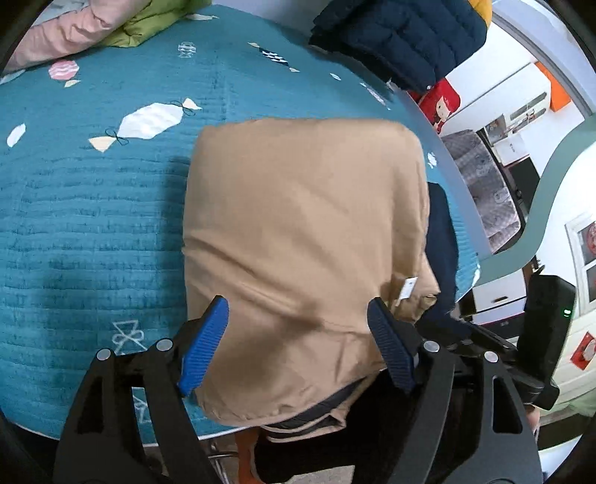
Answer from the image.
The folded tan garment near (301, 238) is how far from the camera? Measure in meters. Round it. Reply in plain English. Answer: The range from the camera to the folded tan garment near (301, 238) is 0.15 m.
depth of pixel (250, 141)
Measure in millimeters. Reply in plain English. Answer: Pixel (250, 141) is at a depth of 155 mm.
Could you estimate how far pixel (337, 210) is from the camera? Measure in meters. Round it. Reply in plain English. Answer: The depth of pixel (337, 210) is 0.17 m.
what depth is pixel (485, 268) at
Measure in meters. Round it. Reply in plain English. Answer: Relative to the camera, pixel (485, 268) sits at a depth of 0.69 m.
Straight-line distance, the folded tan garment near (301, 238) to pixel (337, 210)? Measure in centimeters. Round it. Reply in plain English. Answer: The distance from the folded tan garment near (301, 238) to pixel (337, 210) is 4 cm.
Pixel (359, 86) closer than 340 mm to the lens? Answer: no
